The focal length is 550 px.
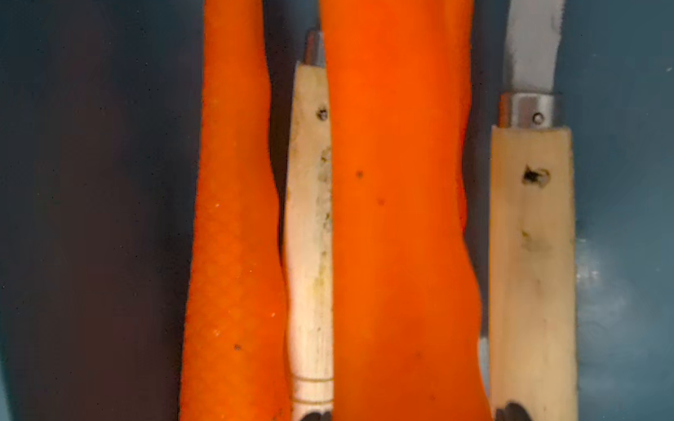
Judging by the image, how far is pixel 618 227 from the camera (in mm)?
145

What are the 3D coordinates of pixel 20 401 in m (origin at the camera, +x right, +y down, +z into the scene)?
(-0.059, 0.032, 0.119)

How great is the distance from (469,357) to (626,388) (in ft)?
0.338

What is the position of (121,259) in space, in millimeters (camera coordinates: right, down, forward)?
(-49, 9, 138)

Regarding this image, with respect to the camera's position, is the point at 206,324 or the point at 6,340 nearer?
the point at 6,340

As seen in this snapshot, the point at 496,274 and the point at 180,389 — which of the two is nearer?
the point at 496,274

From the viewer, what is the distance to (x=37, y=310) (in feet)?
0.398

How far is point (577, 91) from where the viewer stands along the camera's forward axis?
0.454 ft

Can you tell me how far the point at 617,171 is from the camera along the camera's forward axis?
141mm

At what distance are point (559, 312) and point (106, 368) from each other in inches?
4.08

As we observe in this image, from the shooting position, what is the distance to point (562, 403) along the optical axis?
13.5cm

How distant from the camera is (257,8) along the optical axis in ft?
0.460

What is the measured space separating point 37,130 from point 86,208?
1.8 cm

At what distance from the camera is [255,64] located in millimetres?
140

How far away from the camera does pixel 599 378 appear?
0.514 ft

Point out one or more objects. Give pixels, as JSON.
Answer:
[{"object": "orange-handled sickle", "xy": [396, 146]}]

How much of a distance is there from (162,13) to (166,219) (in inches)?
1.99
